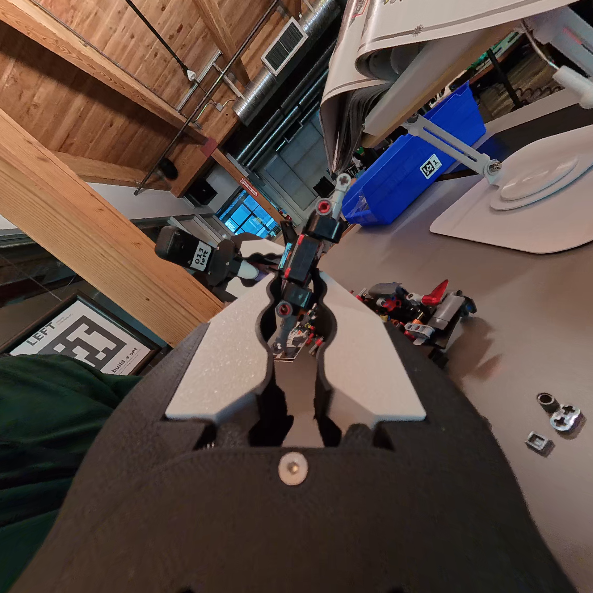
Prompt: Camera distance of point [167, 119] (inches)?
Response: I'd estimate 136.2 inches.

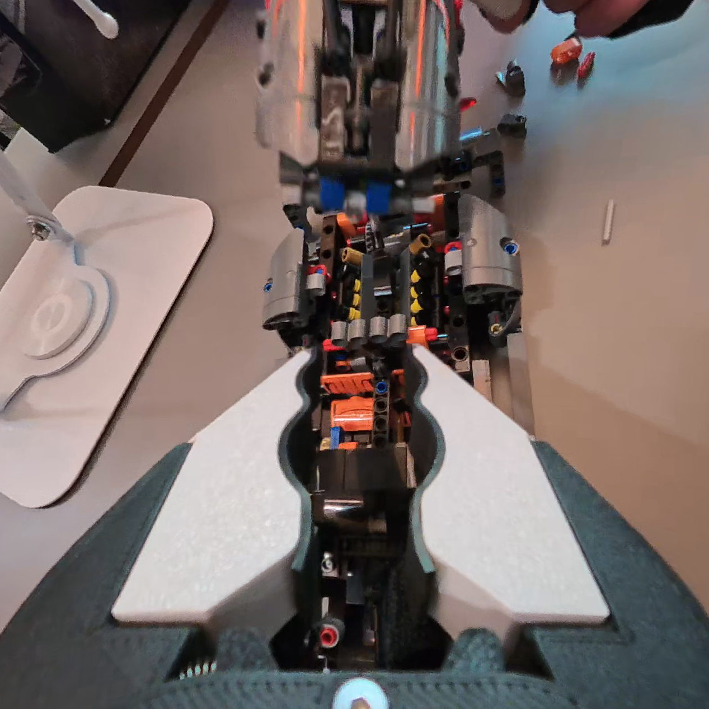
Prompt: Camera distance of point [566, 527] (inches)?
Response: I'd estimate 2.8 inches.

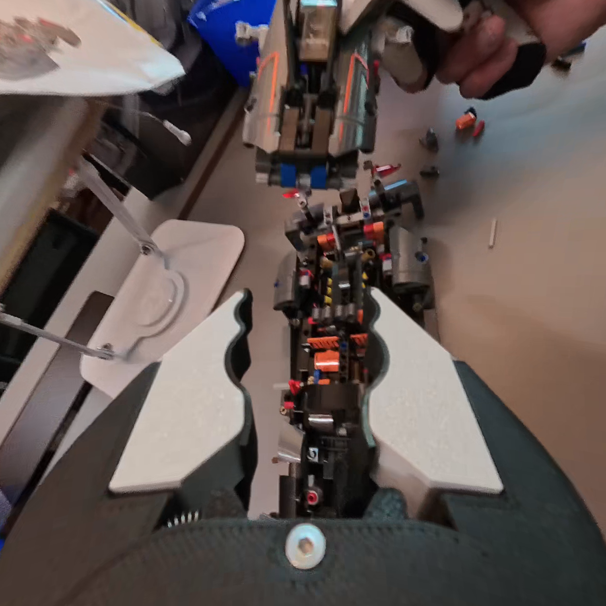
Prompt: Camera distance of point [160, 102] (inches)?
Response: I'd estimate 16.9 inches.

